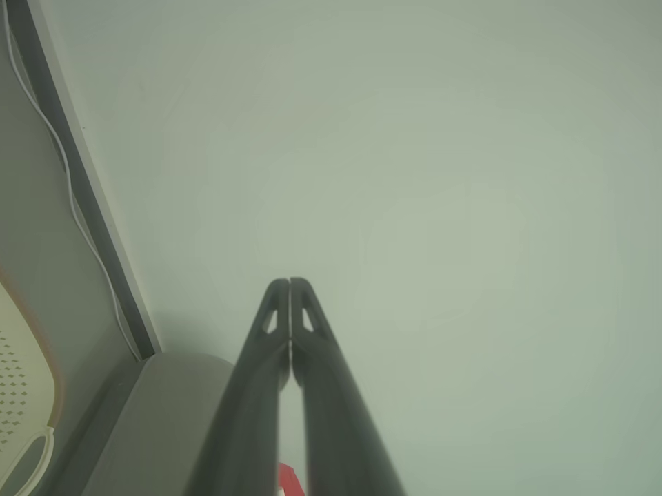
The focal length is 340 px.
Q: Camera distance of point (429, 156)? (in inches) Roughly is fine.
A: Maybe 26 in.
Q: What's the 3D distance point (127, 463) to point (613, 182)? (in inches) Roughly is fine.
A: 40 in or so.
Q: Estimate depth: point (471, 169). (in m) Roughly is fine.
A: Maybe 0.67 m.
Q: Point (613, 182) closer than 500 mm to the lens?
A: No.
